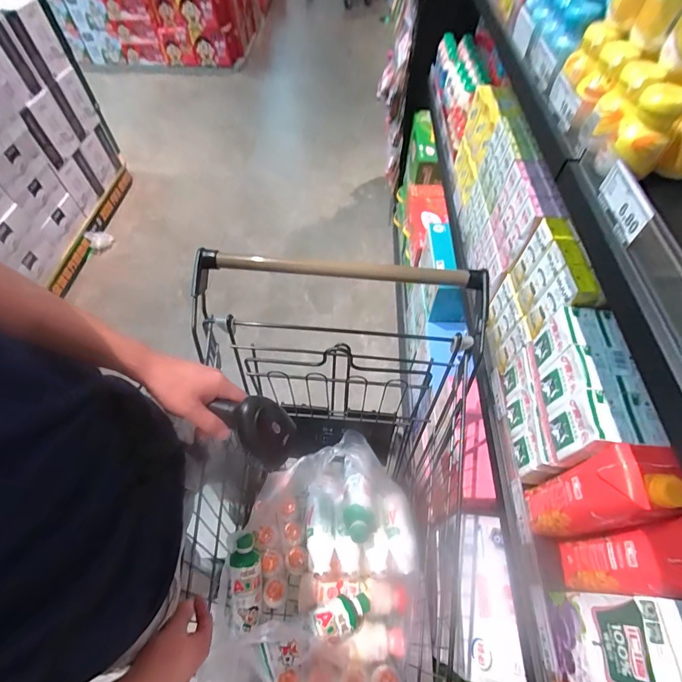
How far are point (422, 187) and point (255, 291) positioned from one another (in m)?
0.902

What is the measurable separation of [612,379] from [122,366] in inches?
22.04

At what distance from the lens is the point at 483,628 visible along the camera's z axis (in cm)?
59.9

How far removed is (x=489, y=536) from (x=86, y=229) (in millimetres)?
2188

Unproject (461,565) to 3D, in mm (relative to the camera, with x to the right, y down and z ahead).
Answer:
(235, 445, 673)

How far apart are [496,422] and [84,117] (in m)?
2.194

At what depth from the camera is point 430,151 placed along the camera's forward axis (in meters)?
1.322

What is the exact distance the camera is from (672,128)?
0.373 m

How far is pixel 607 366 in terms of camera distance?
44.5cm

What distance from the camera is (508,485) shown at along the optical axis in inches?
22.00

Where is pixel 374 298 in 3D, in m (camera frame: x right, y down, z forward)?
(0.150, -0.185, 1.696)

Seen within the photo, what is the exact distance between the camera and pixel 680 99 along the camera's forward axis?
0.362 meters

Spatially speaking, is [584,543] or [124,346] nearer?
[124,346]

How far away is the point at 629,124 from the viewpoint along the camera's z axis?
0.397 meters

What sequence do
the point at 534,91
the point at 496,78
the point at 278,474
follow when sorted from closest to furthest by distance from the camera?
the point at 534,91
the point at 278,474
the point at 496,78

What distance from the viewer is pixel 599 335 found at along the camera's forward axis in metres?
0.474

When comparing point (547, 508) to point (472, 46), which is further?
point (472, 46)

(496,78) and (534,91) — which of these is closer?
(534,91)

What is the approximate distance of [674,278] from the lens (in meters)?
0.552

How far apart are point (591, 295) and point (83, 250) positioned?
217.2 cm

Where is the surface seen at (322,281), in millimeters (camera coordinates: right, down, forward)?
(-93, -275, 1776)

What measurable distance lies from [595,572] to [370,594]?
36.6 cm

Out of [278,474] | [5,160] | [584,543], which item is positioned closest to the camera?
[584,543]
